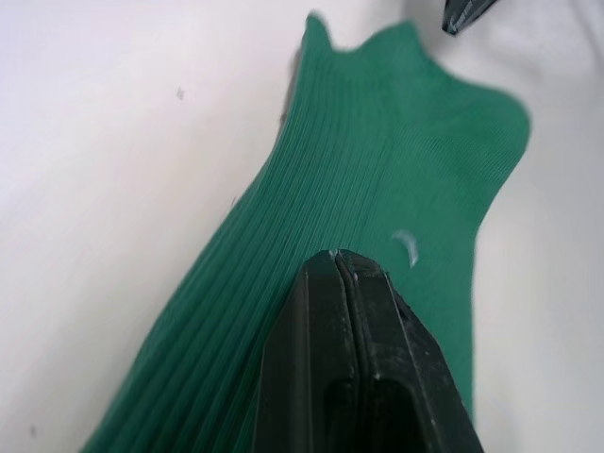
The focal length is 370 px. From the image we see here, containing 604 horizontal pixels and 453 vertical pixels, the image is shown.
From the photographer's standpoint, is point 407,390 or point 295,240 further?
point 295,240

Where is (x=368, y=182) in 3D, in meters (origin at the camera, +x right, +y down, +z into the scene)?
(0.021, -0.014, 0.119)

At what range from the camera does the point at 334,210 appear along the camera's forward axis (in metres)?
0.109

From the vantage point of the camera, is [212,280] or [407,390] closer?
[407,390]

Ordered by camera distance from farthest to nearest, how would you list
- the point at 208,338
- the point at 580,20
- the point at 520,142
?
the point at 580,20 → the point at 520,142 → the point at 208,338

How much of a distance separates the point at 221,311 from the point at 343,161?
6.4 centimetres

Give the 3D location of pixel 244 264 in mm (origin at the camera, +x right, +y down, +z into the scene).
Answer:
(-13, 9, 88)

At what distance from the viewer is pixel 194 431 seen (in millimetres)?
68

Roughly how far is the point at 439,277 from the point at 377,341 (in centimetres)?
5.8

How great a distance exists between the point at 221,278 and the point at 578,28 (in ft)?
1.015

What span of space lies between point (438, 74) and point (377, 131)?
0.053 metres

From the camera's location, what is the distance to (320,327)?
0.061 m

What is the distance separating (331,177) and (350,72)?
2.03 inches

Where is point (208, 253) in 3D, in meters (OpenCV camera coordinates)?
(-0.023, 0.007, 0.091)

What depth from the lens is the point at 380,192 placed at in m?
0.119

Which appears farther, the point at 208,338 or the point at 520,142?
the point at 520,142

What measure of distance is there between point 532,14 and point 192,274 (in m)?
0.296

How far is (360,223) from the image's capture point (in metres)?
0.110

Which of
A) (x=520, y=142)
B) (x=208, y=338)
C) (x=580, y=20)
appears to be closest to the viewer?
(x=208, y=338)

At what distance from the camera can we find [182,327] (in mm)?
76

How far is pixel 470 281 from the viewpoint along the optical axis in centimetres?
11.5

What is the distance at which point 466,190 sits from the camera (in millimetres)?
130

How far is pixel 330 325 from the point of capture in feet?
0.203
